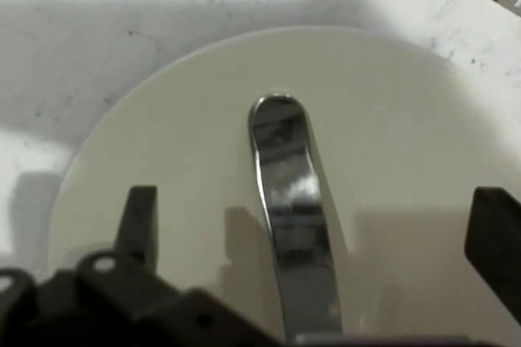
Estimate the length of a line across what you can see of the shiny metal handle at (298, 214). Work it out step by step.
Real size ≈ 2.1 cm
Opposite edges: (266, 220), (323, 210)
Apparent size = sqrt((323 - 266)^2 + (220 - 210)^2) = 58 px
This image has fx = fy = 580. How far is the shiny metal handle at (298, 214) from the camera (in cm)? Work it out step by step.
Depth = focal length * real size / apparent size = 580 * 2.1 / 58 = 21.0 cm
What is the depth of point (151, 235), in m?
0.134
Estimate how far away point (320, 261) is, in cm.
22.1
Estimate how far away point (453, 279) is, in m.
0.241
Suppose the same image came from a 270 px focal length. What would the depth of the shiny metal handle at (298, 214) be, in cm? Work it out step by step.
Depth = focal length * real size / apparent size = 270 * 2.1 / 58 = 9.8 cm
